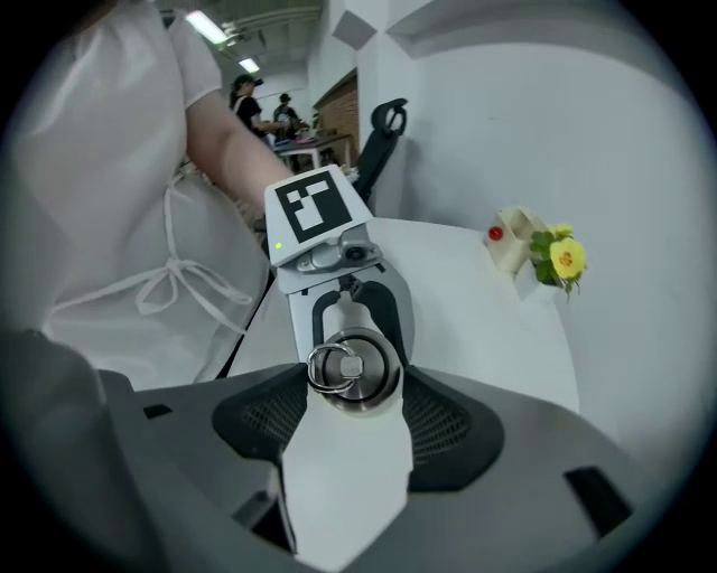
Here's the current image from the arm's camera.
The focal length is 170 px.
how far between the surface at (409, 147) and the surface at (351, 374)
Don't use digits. one thousand one hundred ninety-nine millimetres
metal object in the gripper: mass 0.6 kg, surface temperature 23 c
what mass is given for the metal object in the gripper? 0.6 kg
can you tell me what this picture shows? a fisheye view of a gripper holding a round metal object with a ring on top, over a white table with a small flower, next to a person in a white dress.
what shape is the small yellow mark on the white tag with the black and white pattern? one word dot
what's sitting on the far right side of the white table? it's a yellow flower with green leaves in a small white pot.
